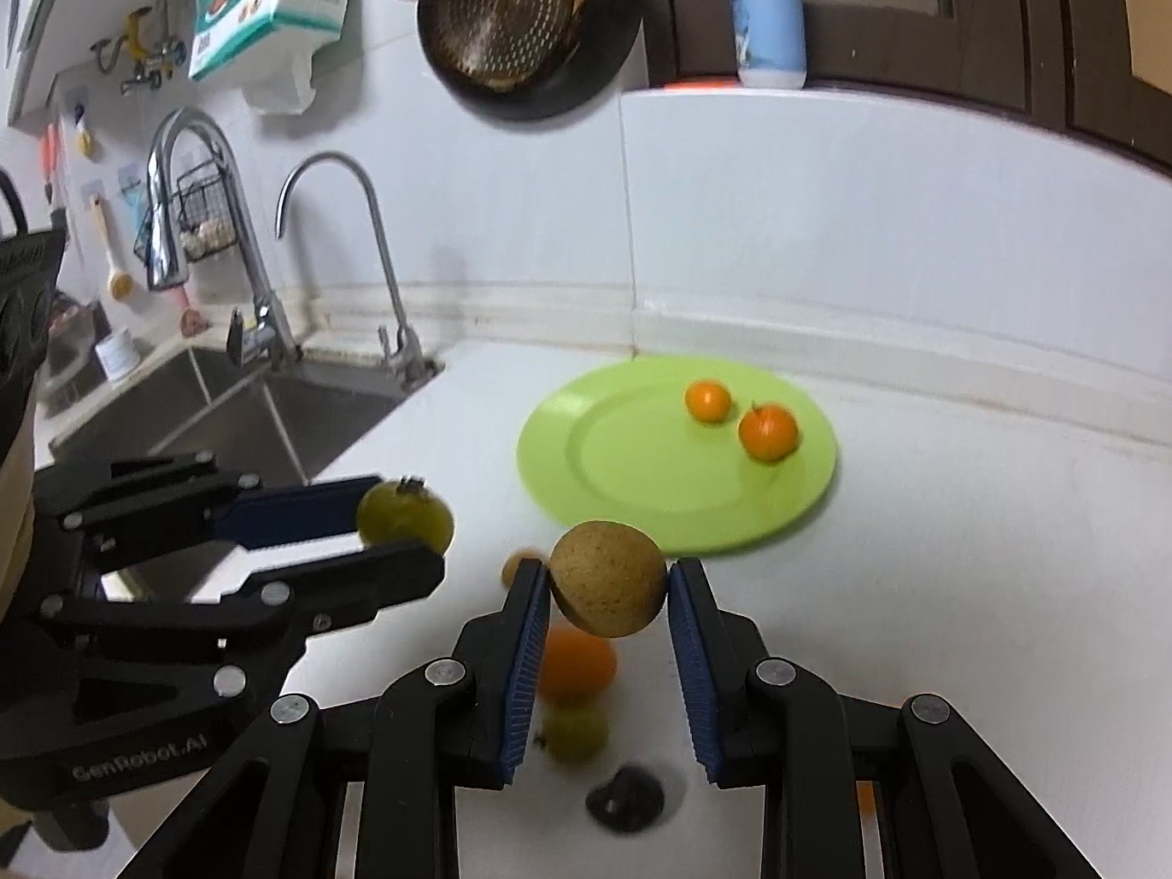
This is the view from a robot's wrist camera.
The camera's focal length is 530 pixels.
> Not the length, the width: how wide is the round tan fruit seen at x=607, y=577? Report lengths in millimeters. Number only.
28
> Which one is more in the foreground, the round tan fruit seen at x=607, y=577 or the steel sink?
round tan fruit
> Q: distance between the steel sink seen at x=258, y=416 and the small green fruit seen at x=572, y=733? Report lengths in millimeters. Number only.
540
